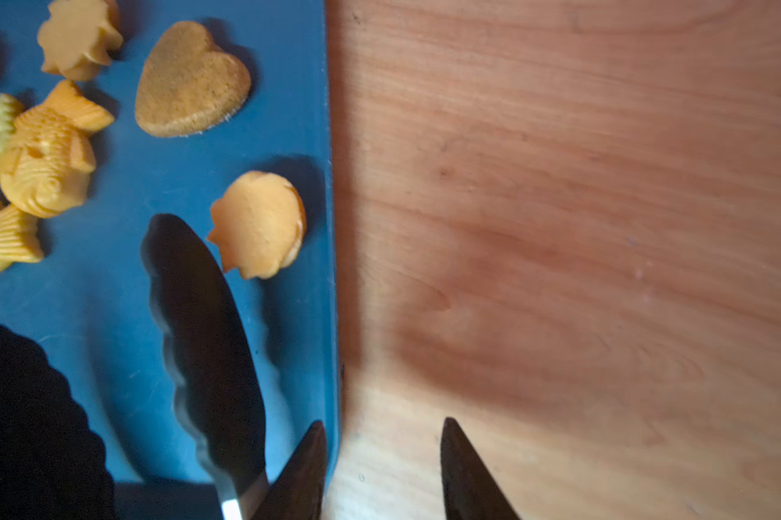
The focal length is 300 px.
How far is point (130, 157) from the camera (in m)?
0.15
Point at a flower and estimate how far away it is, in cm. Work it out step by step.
Pixel: (257, 224)
Edges: (212, 221), (305, 231)
Size in the image = sqrt((305 - 212)^2 + (231 - 221)^2) = 94 px
Actual size: about 3.9 cm
Depth = focal length * actual size / size in the image = 300 * 3.9 / 94 = 12.4 cm
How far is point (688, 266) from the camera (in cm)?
11.6
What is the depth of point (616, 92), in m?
0.13
